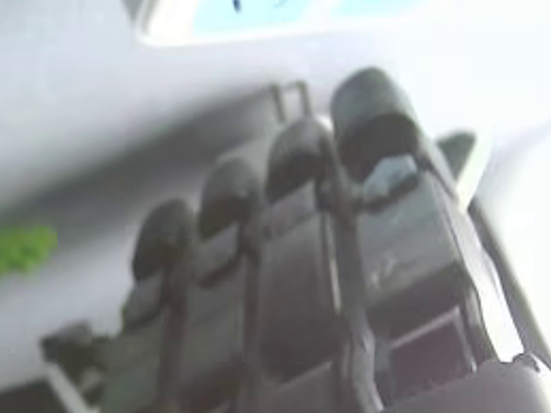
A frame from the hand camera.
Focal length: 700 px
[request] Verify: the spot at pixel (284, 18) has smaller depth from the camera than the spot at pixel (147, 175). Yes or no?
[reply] yes
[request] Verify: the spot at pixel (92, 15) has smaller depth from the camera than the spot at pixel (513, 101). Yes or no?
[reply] yes
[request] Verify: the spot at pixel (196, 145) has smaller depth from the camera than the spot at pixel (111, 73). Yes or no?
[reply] no
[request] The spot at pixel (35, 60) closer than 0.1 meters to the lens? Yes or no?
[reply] no
